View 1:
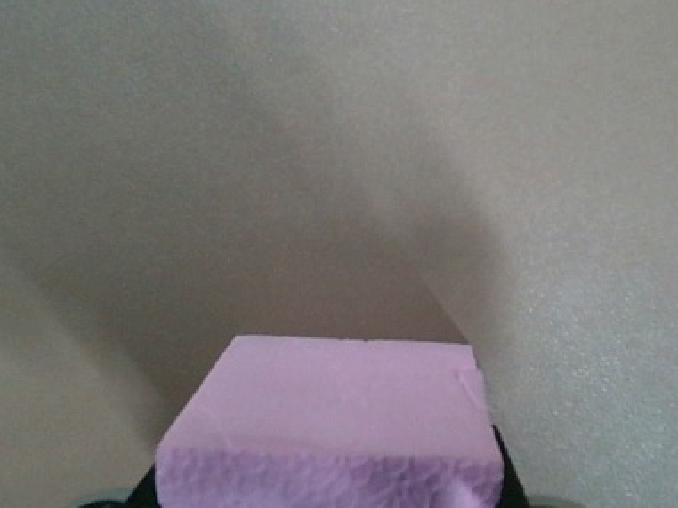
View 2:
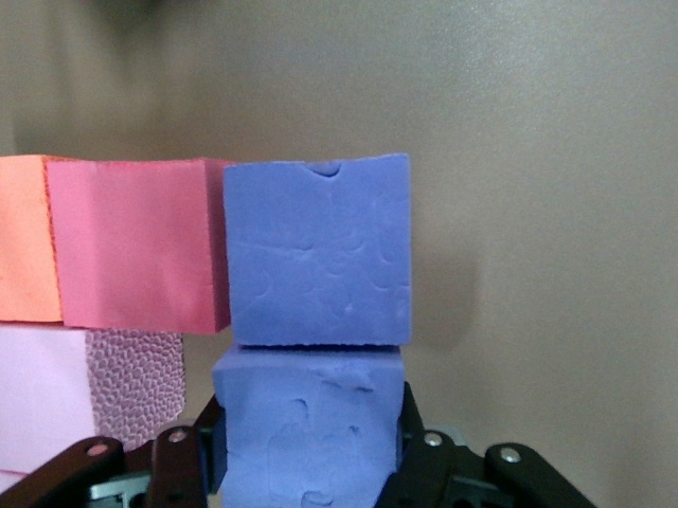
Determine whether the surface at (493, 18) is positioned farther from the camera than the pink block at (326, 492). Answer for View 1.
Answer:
Yes.
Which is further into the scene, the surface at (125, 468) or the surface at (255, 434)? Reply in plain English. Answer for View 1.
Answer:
From the camera's viewpoint, the farther of the surface at (125, 468) and the surface at (255, 434) is the surface at (125, 468).
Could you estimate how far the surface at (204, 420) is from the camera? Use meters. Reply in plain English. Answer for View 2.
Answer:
The scene depth at the surface at (204, 420) is 0.127 m.
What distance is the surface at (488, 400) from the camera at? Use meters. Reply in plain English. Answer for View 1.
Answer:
The depth of the surface at (488, 400) is 0.178 m.
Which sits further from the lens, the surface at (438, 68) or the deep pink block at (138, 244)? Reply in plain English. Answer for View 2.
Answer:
Between the deep pink block at (138, 244) and the surface at (438, 68), the object deeper in the scene is the surface at (438, 68).
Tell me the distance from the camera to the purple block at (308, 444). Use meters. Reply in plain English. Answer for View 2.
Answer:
The z-distance from the camera to the purple block at (308, 444) is 0.130 m.
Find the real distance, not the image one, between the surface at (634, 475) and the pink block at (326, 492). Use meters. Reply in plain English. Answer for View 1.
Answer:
Measured point to point, the surface at (634, 475) and the pink block at (326, 492) are 0.103 m apart.
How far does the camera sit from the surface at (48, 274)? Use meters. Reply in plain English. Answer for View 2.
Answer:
Looking through the camera, the surface at (48, 274) is about 0.145 m away.
